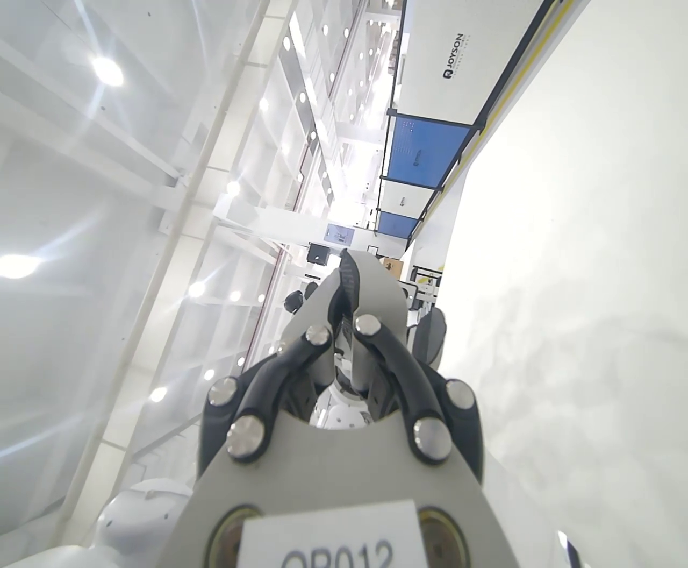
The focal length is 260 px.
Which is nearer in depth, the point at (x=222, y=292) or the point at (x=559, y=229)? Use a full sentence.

Of the point at (x=222, y=292) and the point at (x=559, y=229), the one in front from the camera's view is the point at (x=559, y=229).

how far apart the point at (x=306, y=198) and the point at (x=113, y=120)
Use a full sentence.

The vector from the point at (x=306, y=198) to the point at (x=113, y=120) has a length of 5.20m.

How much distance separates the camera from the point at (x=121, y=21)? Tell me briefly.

The point at (x=121, y=21) is at a depth of 4.22m.

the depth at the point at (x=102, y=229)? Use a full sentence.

From where the picture was taken, the point at (x=102, y=229) is about 4.62m away.

